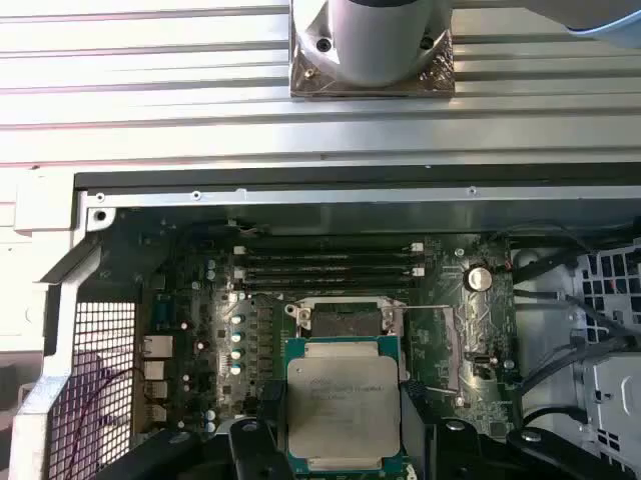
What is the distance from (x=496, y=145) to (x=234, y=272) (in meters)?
0.27

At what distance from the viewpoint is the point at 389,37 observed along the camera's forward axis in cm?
31.1

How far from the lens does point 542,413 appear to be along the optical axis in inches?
12.76

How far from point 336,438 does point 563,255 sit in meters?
0.29

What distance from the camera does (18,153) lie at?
1.257ft

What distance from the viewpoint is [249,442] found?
0.335 ft

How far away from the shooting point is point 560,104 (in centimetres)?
37.8

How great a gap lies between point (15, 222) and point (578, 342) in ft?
1.36

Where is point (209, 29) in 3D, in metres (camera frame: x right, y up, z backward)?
(-0.110, 0.219, -0.400)

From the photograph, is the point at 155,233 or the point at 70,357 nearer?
the point at 70,357

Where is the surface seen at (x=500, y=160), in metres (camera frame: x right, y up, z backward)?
(0.171, 0.079, -0.371)

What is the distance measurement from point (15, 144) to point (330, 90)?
1.022 feet

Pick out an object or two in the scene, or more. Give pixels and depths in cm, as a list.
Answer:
- round coin battery (481, 276): 33.4 cm
- cpu (343, 406): 15.2 cm

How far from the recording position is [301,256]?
1.128 feet

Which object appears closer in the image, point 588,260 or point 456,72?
point 588,260

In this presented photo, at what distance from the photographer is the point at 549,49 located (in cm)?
38.7

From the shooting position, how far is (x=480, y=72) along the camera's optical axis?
38.6cm

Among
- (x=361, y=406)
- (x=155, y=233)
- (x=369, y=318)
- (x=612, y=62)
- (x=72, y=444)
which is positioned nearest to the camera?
(x=361, y=406)
